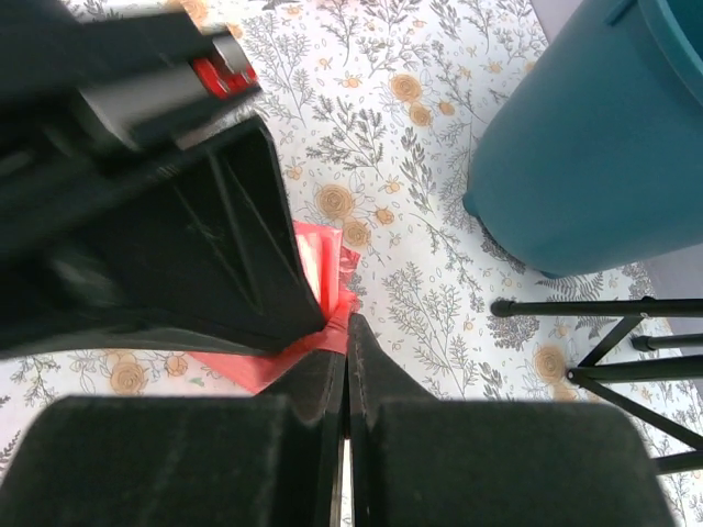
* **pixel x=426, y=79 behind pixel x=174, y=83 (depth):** 45 cm
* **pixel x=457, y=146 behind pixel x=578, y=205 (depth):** 17 cm
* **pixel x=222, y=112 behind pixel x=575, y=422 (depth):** 7 cm
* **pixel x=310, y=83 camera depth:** 49 cm
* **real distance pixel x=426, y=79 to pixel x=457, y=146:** 10 cm
